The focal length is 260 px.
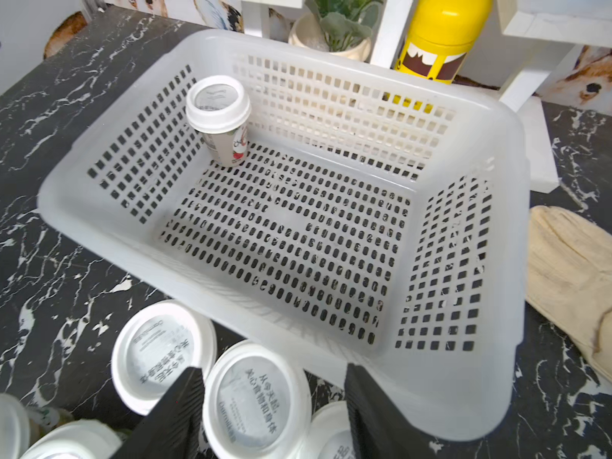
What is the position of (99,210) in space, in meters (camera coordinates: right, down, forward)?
(-0.191, -0.016, 0.216)

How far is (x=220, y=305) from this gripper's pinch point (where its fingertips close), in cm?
7.5

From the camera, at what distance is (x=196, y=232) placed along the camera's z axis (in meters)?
0.284

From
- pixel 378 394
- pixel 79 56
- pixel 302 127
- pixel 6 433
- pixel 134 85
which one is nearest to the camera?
pixel 378 394

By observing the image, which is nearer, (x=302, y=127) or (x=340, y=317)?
(x=340, y=317)

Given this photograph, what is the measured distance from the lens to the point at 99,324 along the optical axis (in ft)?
0.777

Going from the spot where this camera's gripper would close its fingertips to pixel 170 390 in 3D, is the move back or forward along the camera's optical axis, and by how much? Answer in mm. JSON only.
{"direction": "back", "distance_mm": 22}

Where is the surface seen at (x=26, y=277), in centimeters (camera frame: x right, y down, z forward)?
(-31.3, 5.0, 24.9)

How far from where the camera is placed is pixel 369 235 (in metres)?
0.304

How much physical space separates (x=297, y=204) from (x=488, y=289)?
0.194m

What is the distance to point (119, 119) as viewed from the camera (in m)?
0.225

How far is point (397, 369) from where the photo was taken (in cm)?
21.8

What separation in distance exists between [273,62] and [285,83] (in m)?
0.024

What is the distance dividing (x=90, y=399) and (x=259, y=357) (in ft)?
0.592

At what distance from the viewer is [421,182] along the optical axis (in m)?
0.320

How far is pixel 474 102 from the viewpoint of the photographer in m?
0.256

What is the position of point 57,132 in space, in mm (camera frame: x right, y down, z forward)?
(-380, -138, 348)

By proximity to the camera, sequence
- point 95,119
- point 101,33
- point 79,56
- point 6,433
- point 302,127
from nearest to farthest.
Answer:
point 6,433 → point 302,127 → point 95,119 → point 79,56 → point 101,33

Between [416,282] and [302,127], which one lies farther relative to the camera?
[302,127]

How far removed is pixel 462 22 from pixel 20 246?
539 millimetres

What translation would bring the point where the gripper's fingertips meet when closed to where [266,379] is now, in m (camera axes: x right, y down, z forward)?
(-0.015, 0.041, 0.074)

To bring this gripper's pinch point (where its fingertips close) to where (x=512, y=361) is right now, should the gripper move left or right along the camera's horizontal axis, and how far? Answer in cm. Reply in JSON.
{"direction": "right", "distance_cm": 12.6}

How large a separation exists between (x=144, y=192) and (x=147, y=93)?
0.094 meters

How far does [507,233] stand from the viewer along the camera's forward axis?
195mm

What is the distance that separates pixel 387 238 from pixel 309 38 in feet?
0.818

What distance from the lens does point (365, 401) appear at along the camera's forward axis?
0.083 m
